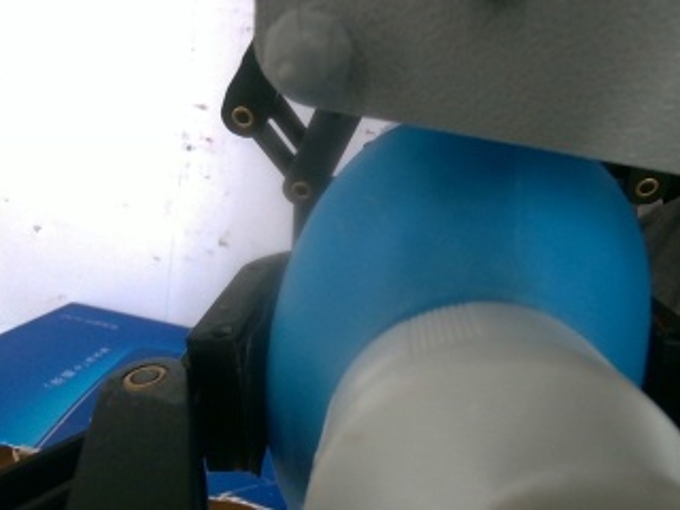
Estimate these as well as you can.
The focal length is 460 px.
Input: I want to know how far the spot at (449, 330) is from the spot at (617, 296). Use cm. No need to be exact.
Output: Roughly 3 centimetres.
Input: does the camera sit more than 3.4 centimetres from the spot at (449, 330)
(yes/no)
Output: yes
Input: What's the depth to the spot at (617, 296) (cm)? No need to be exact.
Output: 7 centimetres, roughly.
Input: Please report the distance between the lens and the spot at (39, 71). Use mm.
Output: The spot at (39, 71) sits about 360 millimetres away.
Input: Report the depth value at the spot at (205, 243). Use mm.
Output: Estimated at 378 millimetres.
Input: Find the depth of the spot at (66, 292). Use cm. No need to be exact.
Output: The spot at (66, 292) sits about 41 centimetres away.
